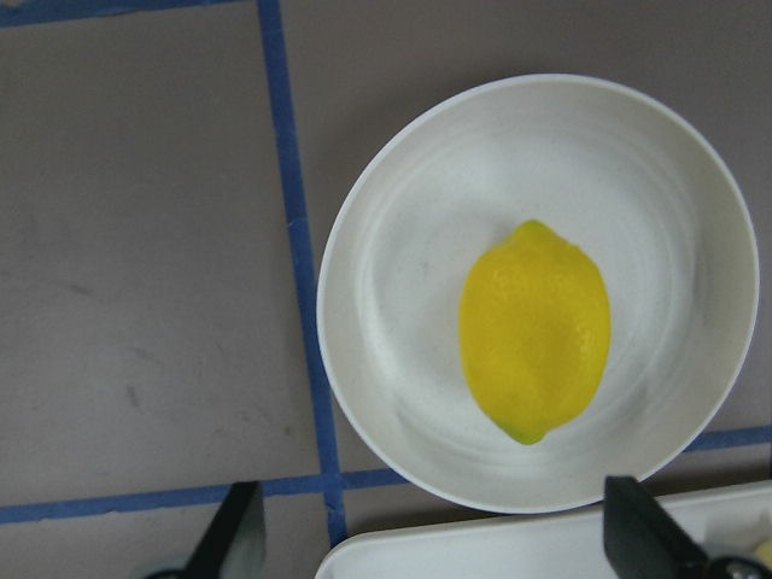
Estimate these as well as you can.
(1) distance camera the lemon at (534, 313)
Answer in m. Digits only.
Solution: 0.214
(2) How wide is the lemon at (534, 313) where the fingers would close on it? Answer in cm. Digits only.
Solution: 6.7
